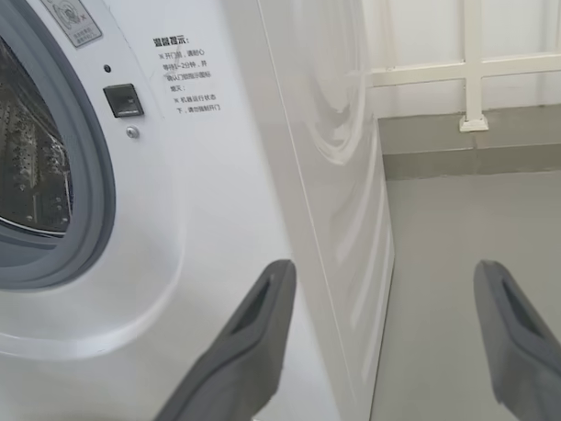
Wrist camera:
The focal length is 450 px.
Is the surface at x=235, y=2 more remote from the camera than the surface at x=36, y=225? Reply YES or NO.

NO

Where along the depth axis is the surface at x=94, y=28, counting from the camera?

About 29.6 cm from the camera.

Quick one: depth of the surface at x=171, y=328?

Close to 41.5 cm.

Is the surface at x=110, y=116 or is the surface at x=370, y=278 the farther one from the camera?

I'd go with the surface at x=370, y=278.

Next, the distance between the surface at x=94, y=28 and the surface at x=110, y=116.

Straight line: 5.8 cm.

What's the depth to the surface at x=152, y=19?

Around 26.3 cm.

